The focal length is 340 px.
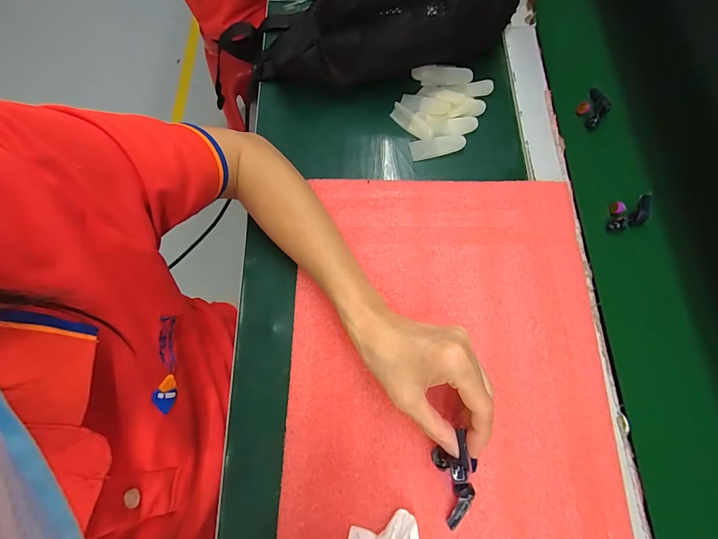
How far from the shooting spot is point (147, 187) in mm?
239

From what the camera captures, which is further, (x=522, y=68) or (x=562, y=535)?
(x=522, y=68)

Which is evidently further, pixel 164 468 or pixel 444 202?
pixel 444 202

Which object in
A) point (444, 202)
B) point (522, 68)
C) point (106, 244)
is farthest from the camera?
point (522, 68)

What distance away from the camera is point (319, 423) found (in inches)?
11.27

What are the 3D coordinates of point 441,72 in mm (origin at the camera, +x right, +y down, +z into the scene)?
(94, -225, 391)

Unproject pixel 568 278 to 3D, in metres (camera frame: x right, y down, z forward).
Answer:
(0.192, 0.008, 0.314)

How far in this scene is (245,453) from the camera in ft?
0.943

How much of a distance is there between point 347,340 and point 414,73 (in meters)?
0.314

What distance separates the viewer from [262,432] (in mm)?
289

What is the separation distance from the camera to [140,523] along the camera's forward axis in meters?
0.236

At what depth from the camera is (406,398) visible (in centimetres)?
23.7

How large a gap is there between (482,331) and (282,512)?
0.719ft

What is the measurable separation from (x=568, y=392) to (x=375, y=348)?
0.567 ft

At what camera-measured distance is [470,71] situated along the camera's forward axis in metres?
0.386

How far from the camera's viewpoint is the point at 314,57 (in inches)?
14.18

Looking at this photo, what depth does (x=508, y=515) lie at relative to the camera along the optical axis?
0.261 metres

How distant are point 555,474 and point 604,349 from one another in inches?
4.55

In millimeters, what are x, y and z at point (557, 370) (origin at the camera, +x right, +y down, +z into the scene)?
(169, 86, 292)

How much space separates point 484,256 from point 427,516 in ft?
0.727

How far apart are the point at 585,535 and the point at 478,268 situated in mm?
217

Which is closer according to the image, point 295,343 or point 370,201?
point 295,343

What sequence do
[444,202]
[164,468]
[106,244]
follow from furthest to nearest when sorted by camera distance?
[444,202] → [164,468] → [106,244]
